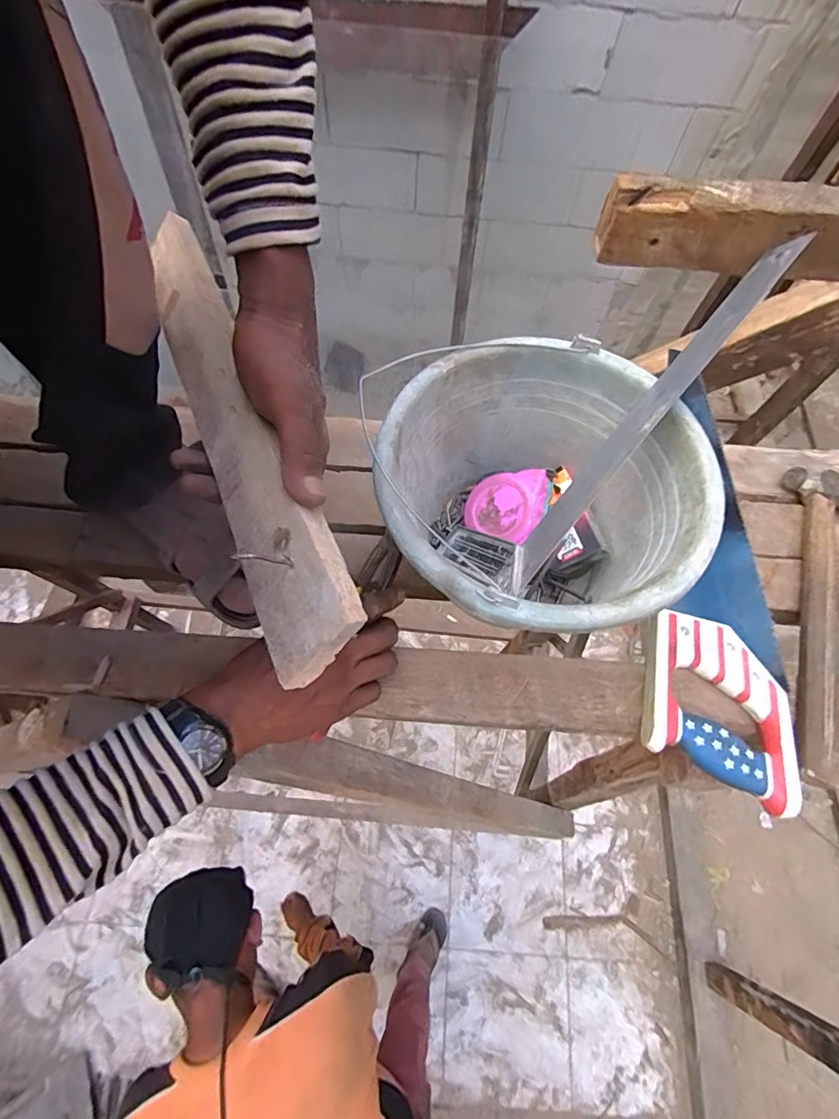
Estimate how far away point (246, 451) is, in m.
0.30
